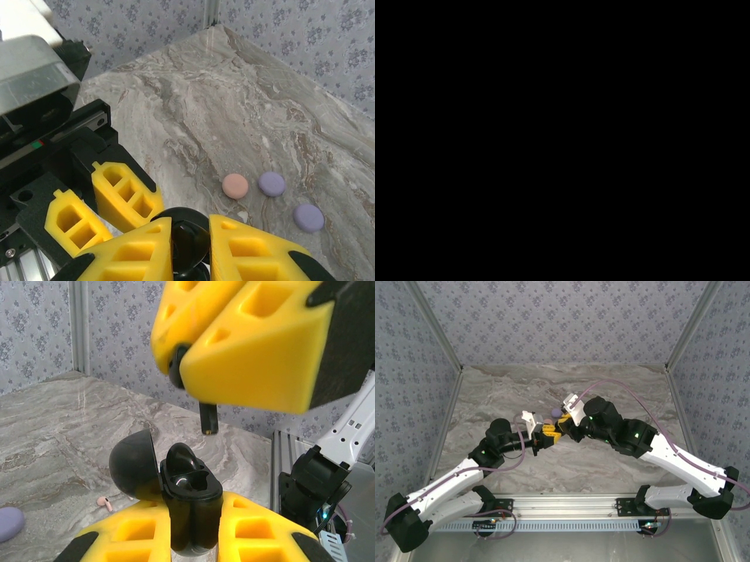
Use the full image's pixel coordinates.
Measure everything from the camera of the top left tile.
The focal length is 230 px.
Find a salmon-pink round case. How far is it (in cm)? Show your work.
Position in the image: (235, 186)
Edges: (225, 176), (244, 195)
Span in pixels = √((244 − 225)² + (195 − 176)²) = 27 px
True span ≈ 4.9 cm
Distance = focal length × true span / span in pixels = 230 × 4.9 / 27 = 41.7 cm
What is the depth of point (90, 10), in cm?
57.8
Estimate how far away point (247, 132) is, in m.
0.528
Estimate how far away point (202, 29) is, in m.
0.856
